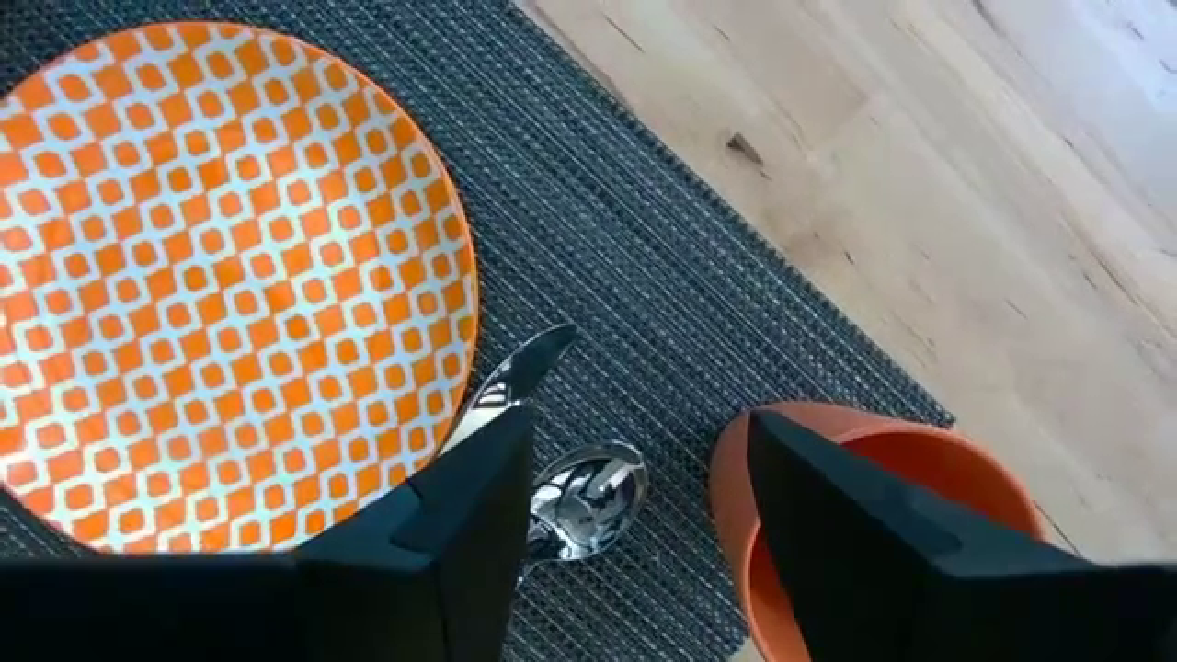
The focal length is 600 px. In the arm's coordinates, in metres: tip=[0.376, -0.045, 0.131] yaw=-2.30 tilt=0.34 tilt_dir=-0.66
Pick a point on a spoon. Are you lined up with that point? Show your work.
Spoon: at (587, 501)
Where the gripper would land: (622, 371)
Gap right in the image ≈ -0.015 m
Gap up in the image ≈ -0.055 m
Image right, in the arm's axes = (cos(yaw), sin(yaw)) = (cos(-2.30), sin(-2.30)) = (-0.666, -0.746)
Image up, in the arm's axes = (-sin(yaw), cos(yaw)) = (0.746, -0.666)
Move = gap right × image right + gap up × image up = -0.015 × (-0.666, -0.746) + (-0.055) × (0.746, -0.666) = (-0.031, 0.048) m
Target = tip + move = (0.376, -0.045) + (-0.031, 0.048) = (0.345, 0.003) m
Distance to move = √((-0.031)² + 0.048²) = 0.057 m
Lined up (within 0.02 m)? 0.057 ≥ 0.02, so no
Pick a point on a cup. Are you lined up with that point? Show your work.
Cup: at (957, 475)
Where the gripper would land: (622, 371)
Gap right in the image ≈ 0.090 m
Gap up in the image ≈ -0.021 m
Image right, in the arm's axes = (cos(yaw), sin(yaw)) = (cos(-2.30), sin(-2.30)) = (-0.666, -0.746)
Image up, in the arm's axes = (-sin(yaw), cos(yaw)) = (0.746, -0.666)
Move = gap right × image right + gap up × image up = 0.090 × (-0.666, -0.746) + (-0.021) × (0.746, -0.666) = (-0.076, -0.053) m
Target = tip + move = (0.376, -0.045) + (-0.076, -0.053) = (0.300, -0.098) m
Distance to move = √((-0.076)² + (-0.053)²) = 0.093 m
Lined up (within 0.02 m)? 0.093 ≥ 0.02, so no
